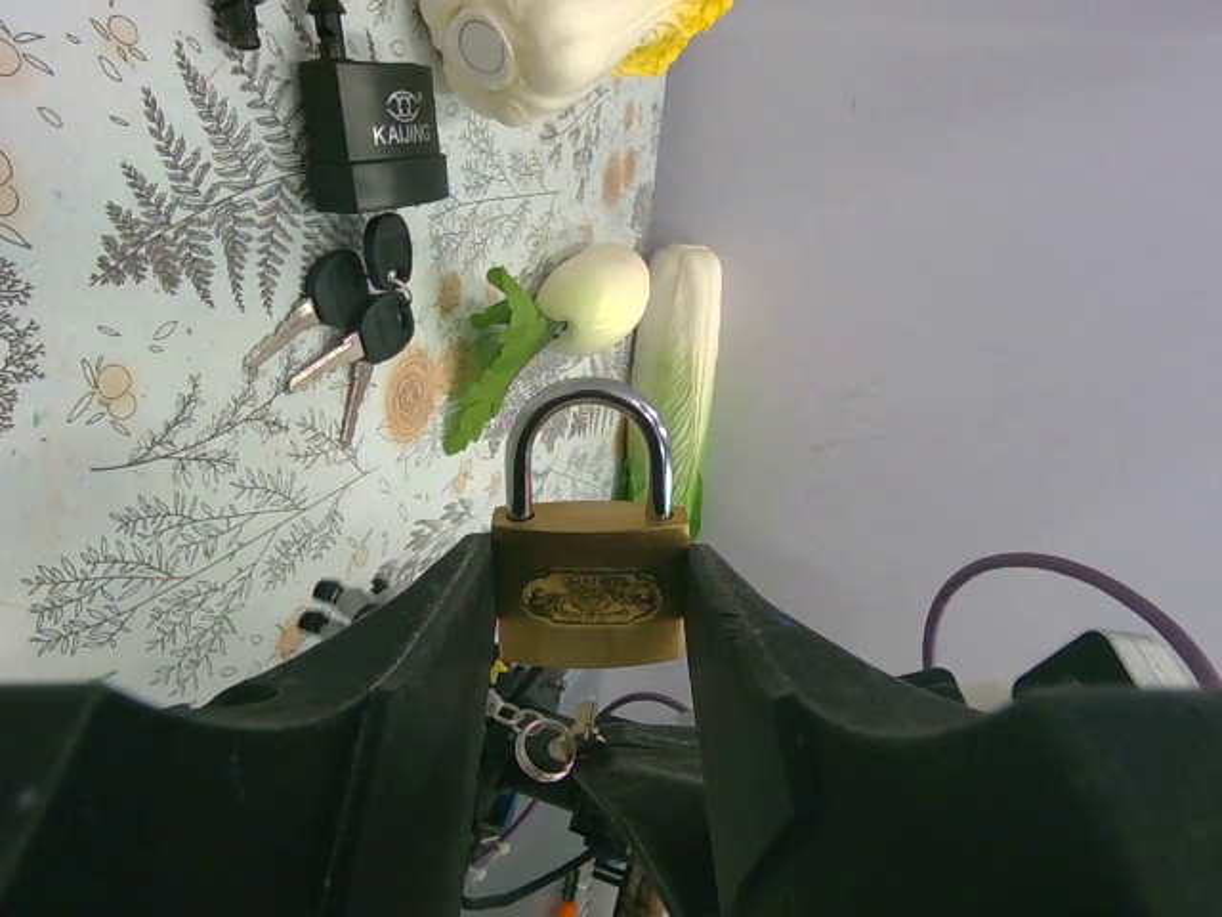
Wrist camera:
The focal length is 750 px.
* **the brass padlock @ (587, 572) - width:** 3.6 centimeters
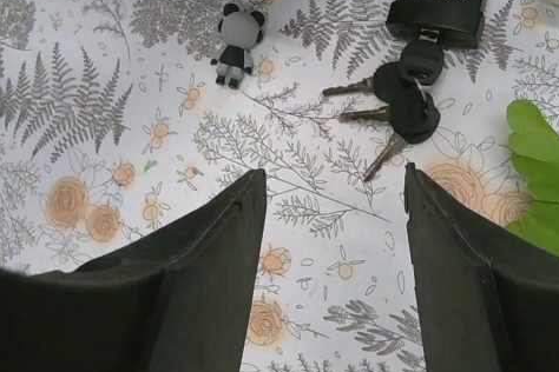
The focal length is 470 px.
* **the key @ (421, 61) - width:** 2.6 centimeters
